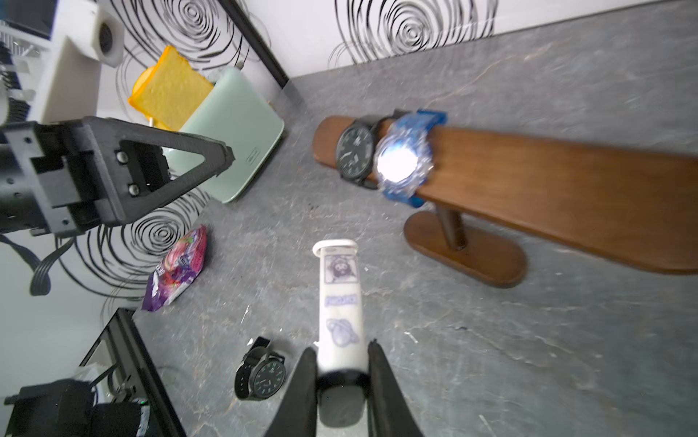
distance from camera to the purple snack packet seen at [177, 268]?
It's roughly 47.5 cm from the lens.

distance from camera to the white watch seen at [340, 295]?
It's roughly 8.6 cm from the lens.

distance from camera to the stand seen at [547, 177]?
It's roughly 12.4 cm from the lens.

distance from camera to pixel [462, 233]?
It's roughly 23.7 cm from the lens.

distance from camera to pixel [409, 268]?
It's roughly 29.1 cm from the lens.

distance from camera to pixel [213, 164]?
It's roughly 19.3 cm from the lens.

